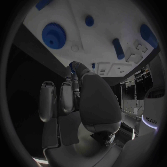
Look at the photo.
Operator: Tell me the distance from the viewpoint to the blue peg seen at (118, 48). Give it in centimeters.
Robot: approx. 6.8 centimeters
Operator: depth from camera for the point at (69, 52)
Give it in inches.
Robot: approx. 5.4 inches
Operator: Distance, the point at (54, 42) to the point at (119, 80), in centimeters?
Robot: approx. 54.1 centimeters
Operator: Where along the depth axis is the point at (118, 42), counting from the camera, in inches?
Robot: approx. 2.7 inches
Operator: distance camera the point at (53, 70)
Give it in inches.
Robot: approx. 10.0 inches
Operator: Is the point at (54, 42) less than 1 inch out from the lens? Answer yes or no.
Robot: no
